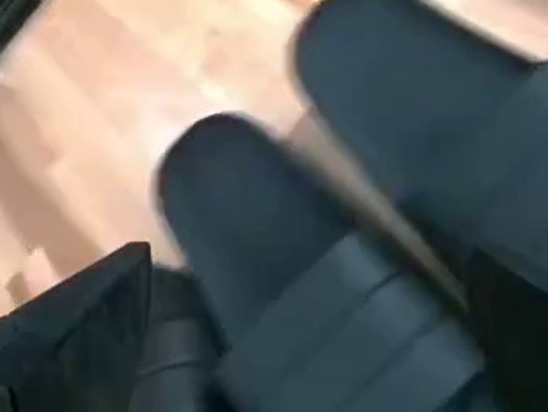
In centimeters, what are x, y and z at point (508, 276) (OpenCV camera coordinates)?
(3.7, 1.1, 9.3)

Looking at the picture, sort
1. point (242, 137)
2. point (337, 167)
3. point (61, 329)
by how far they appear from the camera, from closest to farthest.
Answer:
point (61, 329)
point (242, 137)
point (337, 167)

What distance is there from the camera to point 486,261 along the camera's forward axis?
0.101 meters

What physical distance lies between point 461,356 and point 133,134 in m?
0.313

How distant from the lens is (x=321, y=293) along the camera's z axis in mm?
216

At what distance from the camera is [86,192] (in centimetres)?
45.0

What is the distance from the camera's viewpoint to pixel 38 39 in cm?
54.1

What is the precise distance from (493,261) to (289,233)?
6.28 inches

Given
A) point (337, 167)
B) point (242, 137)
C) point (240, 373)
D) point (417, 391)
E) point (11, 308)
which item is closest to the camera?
point (417, 391)

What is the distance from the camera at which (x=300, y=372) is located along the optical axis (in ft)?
0.702

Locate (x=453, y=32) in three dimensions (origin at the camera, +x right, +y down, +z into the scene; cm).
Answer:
(8.0, -7.7, 25.4)

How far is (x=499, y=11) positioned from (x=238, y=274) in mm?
220

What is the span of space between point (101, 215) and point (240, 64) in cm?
15.4

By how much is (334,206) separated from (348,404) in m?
0.087

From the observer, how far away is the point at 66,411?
0.231ft

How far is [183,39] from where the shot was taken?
1.470 ft

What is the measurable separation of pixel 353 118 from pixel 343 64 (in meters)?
0.028

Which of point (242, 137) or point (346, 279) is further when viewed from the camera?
point (242, 137)

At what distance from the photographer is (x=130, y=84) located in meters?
0.462

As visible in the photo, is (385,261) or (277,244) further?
(277,244)

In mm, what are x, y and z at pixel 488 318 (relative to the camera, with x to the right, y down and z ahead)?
(36, 19, 100)

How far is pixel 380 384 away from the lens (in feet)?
0.673

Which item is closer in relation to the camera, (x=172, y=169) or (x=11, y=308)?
(x=172, y=169)
